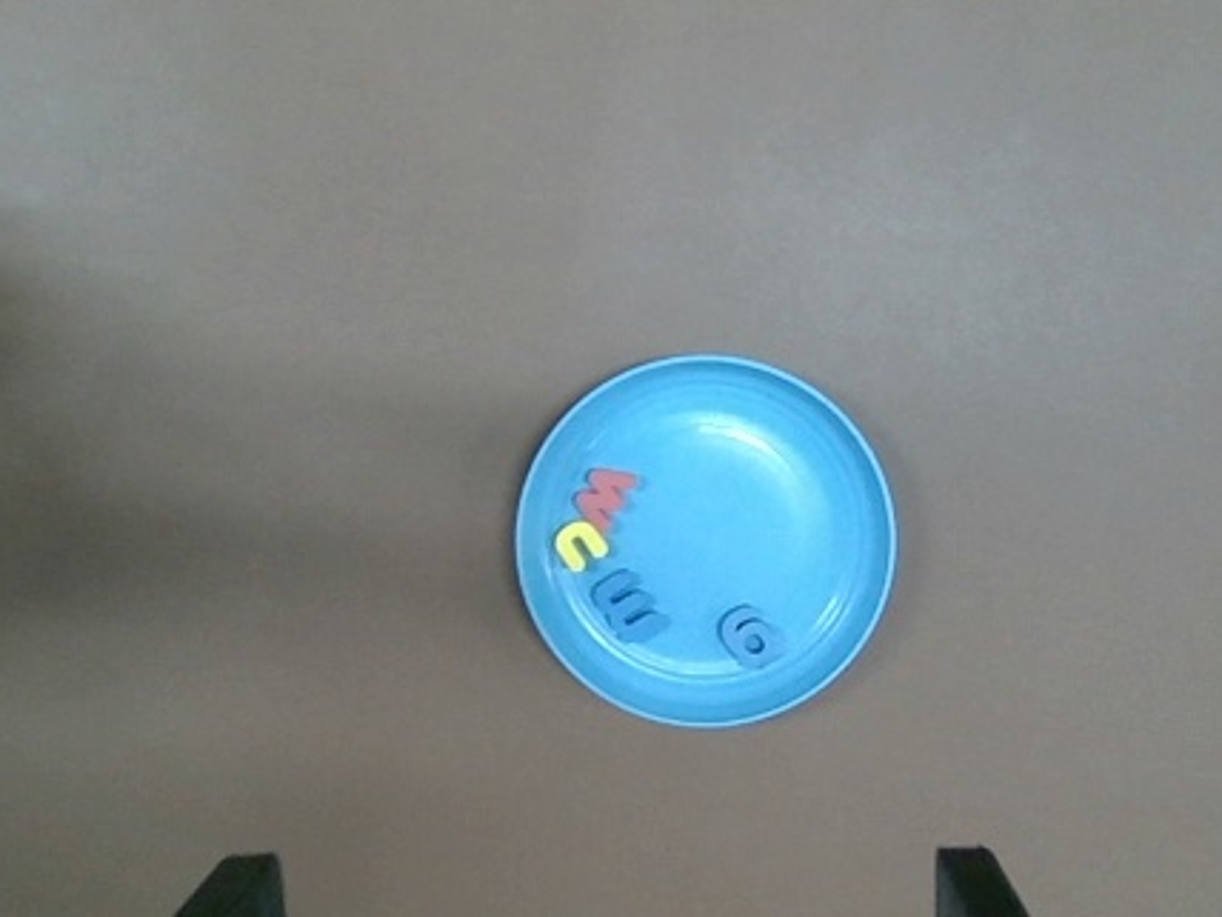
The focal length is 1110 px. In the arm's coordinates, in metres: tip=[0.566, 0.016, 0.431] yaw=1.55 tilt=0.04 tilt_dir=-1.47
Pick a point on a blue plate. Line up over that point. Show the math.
Blue plate: at (709, 515)
Where the gripper would land: (689, 479)
Error right in the picture ≈ 0.010 m
Error up in the picture ≈ -0.020 m
Picture right, in the arm's axes = (cos(yaw), sin(yaw)) = (cos(1.55), sin(1.55)) = (0.021, 1.000)
Picture up, in the arm's axes = (-sin(yaw), cos(yaw)) = (-1.000, 0.021)
Move = error right × picture right + error up × picture up = 0.010 × (0.021, 1.000) + (-0.020) × (-1.000, 0.021) = (0.020, 0.010) m
Target = tip + move = (0.566, 0.016) + (0.020, 0.010) = (0.586, 0.026) m
Length of the move = √(0.020² + 0.010²) = 0.022 m
Lined up already (within 0.02 m)? 0.022 ≥ 0.02, so no
